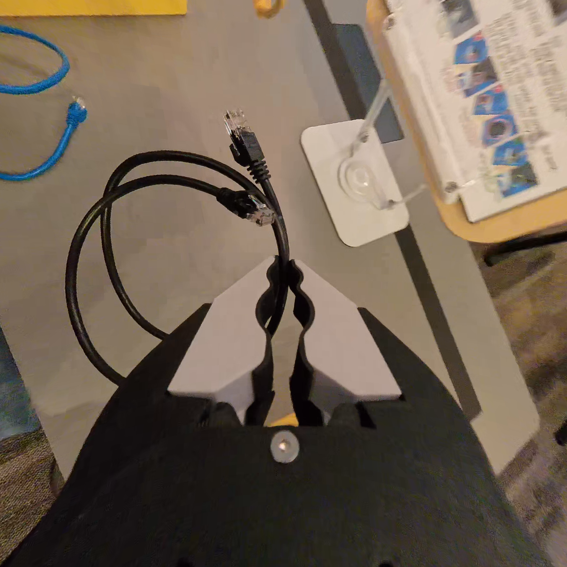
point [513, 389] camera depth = 507 millimeters.
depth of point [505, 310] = 1572 millimeters.
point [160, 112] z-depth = 344 millimeters.
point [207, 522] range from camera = 40 millimeters.
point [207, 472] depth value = 46 millimeters.
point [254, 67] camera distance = 403 millimeters.
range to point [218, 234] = 350 millimeters.
